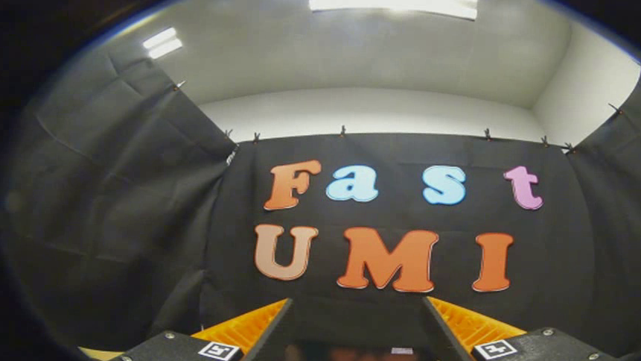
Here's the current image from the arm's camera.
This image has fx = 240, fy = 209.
- Quick one: the spot at pixel (x=430, y=215) or the spot at pixel (x=446, y=112), which is farther out from the camera? Tell me briefly.
- Farther: the spot at pixel (x=446, y=112)
- The spot at pixel (x=372, y=89) further away than the spot at pixel (x=213, y=301)? Return a boolean.
- True
- Distance of the spot at pixel (x=182, y=216) from camera < 220 cm? Return a boolean.
- True
- In the actual world, the spot at pixel (x=213, y=301) is how far from the spot at pixel (x=430, y=215)? Give it in centimeters. Tell me briefly.
- The distance is about 104.2 cm.
- Tell me how far into the scene the spot at pixel (x=227, y=289) sits, measured from the camera. Give it in centimeters. Tell me briefly.
- The depth is 92.9 cm.
- What is the depth value of the spot at pixel (x=386, y=187)? Give it in centimeters. Tell me briefly.
- 97.9 cm or so.
- Using depth, how far is the spot at pixel (x=446, y=112) from the spot at pixel (x=182, y=216)? Give it in centimeters. Tell me briefly.
- Around 258.0 cm, point to point.
